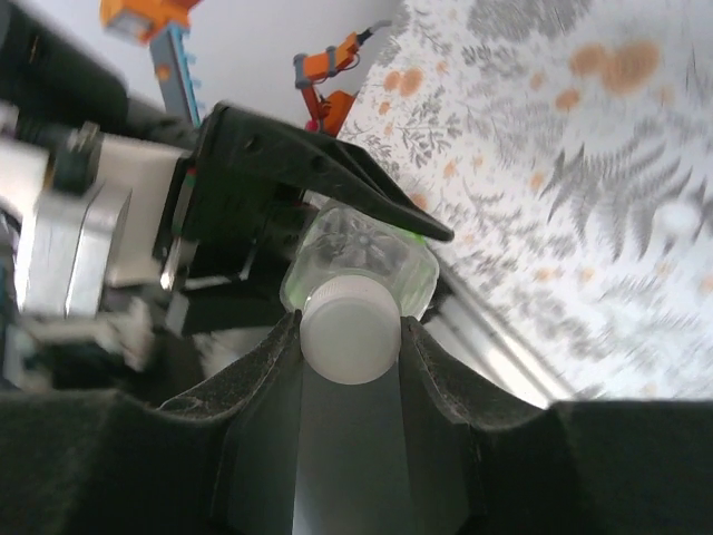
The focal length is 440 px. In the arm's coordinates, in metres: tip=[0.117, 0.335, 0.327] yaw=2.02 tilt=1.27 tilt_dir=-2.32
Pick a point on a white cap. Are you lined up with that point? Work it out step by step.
White cap: at (350, 329)
Where the gripper would land if lowered straight down: (653, 348)
Gap right in the picture ~ 0.013 m (as if seen from straight overhead; perspective puts the point's pixel left of the landing spot)
Gap up in the picture ~ -0.004 m
Picture right, in the arm's axes = (cos(yaw), sin(yaw)) = (cos(2.02), sin(2.02)) = (-0.434, 0.901)
Picture up, in the arm's axes = (-sin(yaw), cos(yaw)) = (-0.901, -0.434)
Move = gap right * picture right + gap up * picture up = 0.013 * (-0.434, 0.901) + (-0.004) * (-0.901, -0.434) = (-0.002, 0.013) m
New position = tip + move = (0.117, 0.335) + (-0.002, 0.013) = (0.115, 0.348) m
Length of the move = sqrt((-0.002)**2 + 0.013**2) = 0.013 m
Lined up (within 0.02 m)? 0.013 < 0.02, so yes
